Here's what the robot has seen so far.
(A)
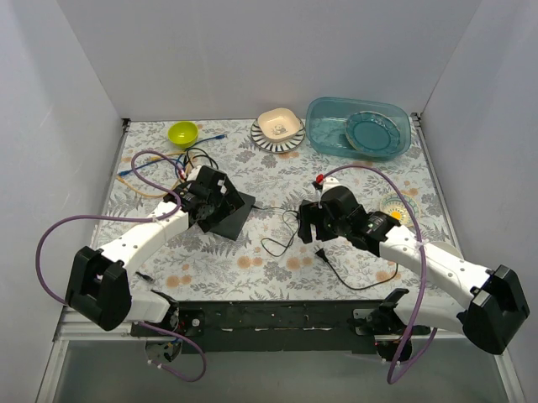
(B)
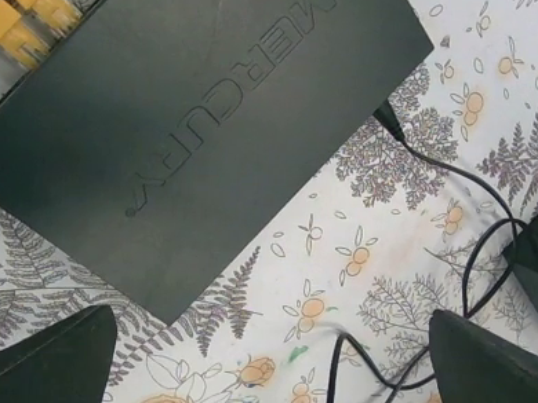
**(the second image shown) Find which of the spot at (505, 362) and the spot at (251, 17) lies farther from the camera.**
The spot at (251, 17)

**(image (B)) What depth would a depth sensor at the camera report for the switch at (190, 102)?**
About 19.4cm

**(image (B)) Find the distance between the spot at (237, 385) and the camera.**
About 27.2cm

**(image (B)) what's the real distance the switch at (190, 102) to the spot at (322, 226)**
About 9.8cm

